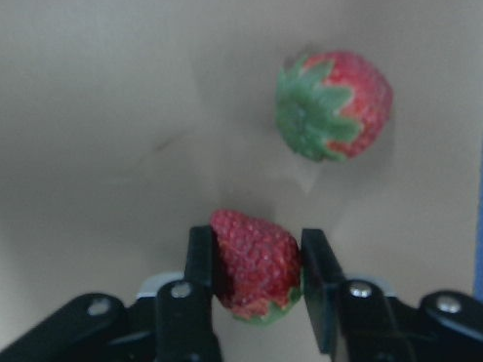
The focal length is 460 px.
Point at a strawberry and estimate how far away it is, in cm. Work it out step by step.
Location: (333, 97)
Edge pixels: (276, 105), (390, 105)
Apparent size = 390 - 276 = 114 px
Real size ≈ 3.1 cm
Depth = focal length * real size / apparent size = 460 * 3.1 / 114 = 12.5 cm
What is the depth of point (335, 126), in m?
0.118
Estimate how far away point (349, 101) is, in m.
0.116
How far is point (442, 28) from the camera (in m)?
0.137
